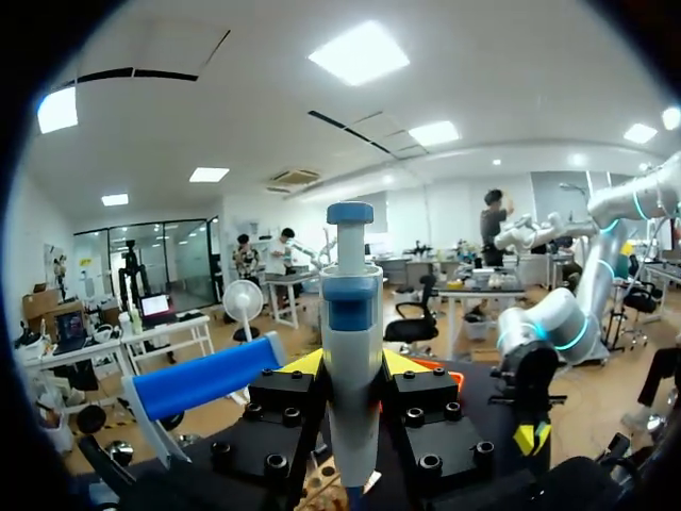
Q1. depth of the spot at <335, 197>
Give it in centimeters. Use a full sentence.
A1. The spot at <335, 197> is at a depth of 594.6 centimeters.

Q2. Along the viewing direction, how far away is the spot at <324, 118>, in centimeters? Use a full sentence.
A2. The estimated depth of the spot at <324, 118> from the camera is 210.9 centimeters.

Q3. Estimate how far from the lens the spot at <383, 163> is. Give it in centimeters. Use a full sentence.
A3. The spot at <383, 163> appears at a camera distance of 383.5 centimeters.

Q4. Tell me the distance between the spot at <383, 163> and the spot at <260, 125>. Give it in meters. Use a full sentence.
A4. Measured in 3D, the distance from the spot at <383, 163> to the spot at <260, 125> is 2.449 meters.

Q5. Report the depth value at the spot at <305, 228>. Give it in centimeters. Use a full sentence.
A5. From the viewpoint of this photo, the spot at <305, 228> is 592.5 centimeters away.

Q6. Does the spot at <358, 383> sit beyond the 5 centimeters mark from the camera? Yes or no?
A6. Yes

